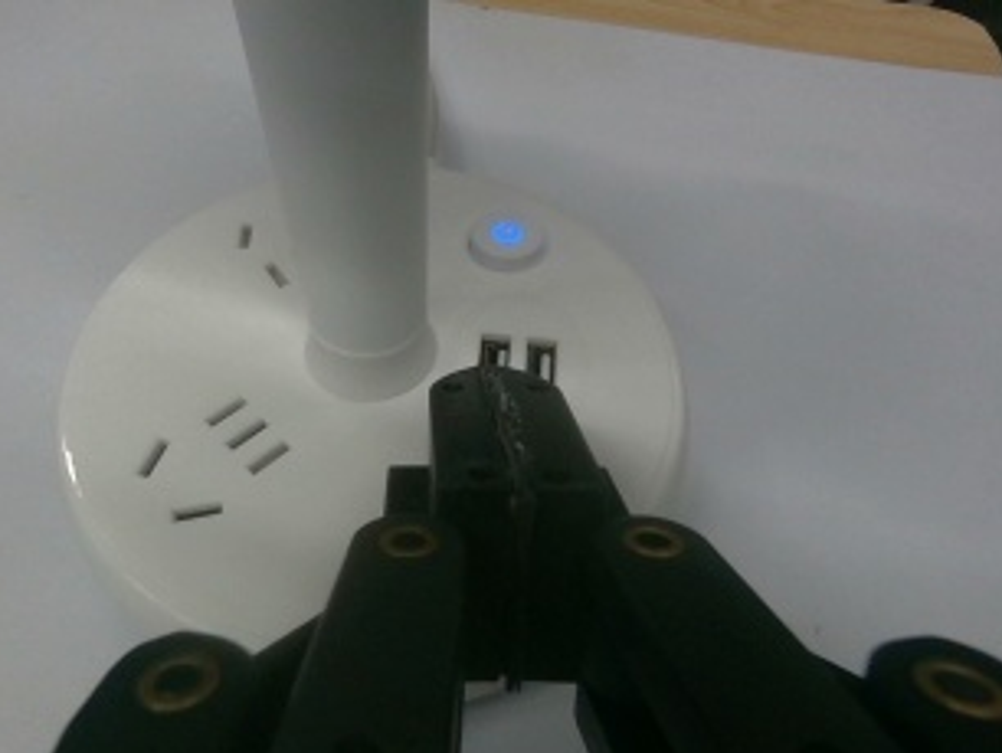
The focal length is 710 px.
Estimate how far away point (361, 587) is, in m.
0.066
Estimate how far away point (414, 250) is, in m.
0.110
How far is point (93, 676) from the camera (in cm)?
12.8
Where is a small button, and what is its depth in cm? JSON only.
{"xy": [502, 243], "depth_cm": 14.9}
